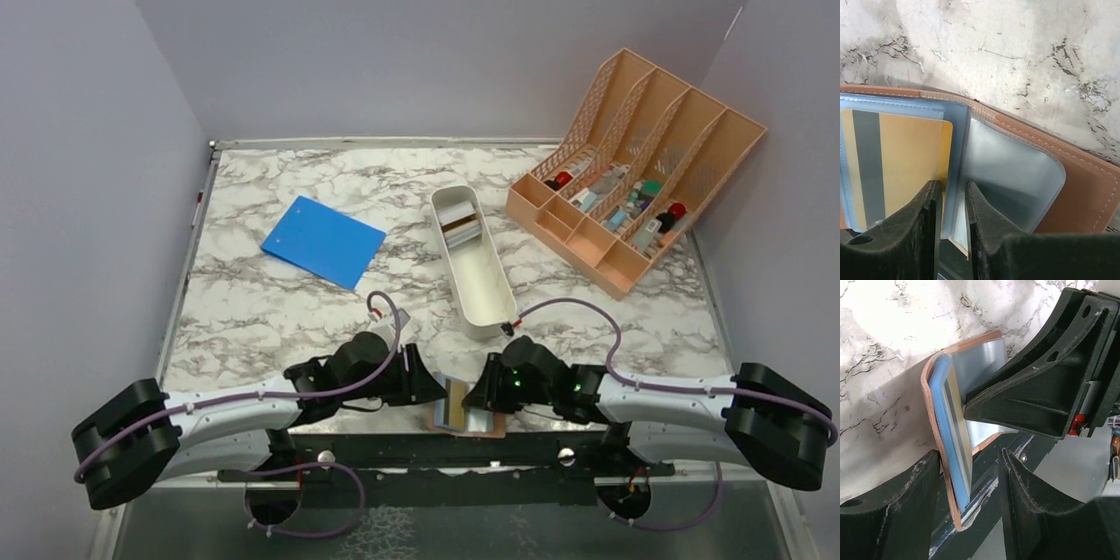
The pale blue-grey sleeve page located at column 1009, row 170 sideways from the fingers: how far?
Close to 1.0 in right.
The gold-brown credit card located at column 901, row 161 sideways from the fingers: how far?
Close to 1.0 in left.
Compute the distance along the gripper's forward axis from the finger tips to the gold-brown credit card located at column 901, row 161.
Something like 0.3 in.
